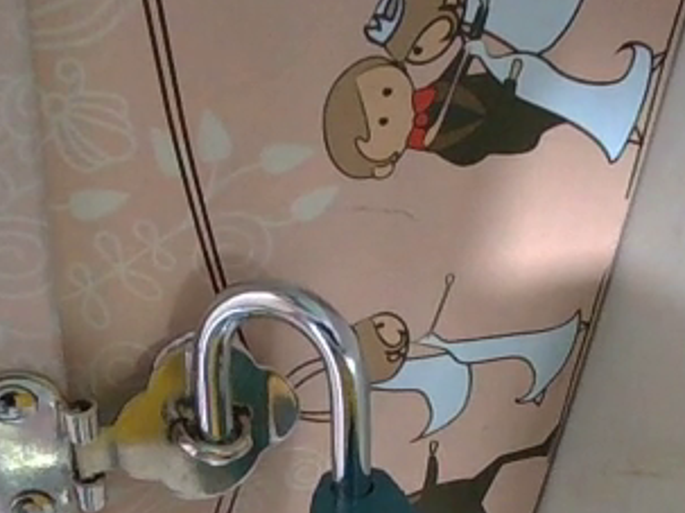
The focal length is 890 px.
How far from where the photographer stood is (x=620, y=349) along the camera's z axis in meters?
0.119

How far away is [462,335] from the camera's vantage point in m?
0.118

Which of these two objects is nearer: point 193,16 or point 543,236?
point 193,16

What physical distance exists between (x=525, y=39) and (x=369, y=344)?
42 millimetres

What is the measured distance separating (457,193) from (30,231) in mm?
48

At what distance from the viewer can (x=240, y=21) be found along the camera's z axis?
0.282 feet

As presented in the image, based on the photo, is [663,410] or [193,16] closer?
[193,16]

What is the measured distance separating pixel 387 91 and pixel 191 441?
46 millimetres

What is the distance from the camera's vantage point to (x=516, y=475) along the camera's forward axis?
5.40 inches

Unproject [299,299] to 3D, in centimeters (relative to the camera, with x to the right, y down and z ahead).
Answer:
(-0.4, 0.5, 9.5)

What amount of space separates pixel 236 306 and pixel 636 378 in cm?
5.5

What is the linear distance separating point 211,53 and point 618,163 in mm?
53

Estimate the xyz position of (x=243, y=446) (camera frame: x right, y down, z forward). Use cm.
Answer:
(-1.2, 2.3, 10.7)

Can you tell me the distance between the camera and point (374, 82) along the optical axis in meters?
0.094

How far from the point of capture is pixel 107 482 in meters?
0.111

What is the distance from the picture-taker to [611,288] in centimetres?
12.1

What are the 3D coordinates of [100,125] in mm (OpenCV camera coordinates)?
(-23, -13, 88)

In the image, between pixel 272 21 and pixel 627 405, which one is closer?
pixel 272 21

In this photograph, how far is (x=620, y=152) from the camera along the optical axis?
0.109m

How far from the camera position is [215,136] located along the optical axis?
9.2 cm
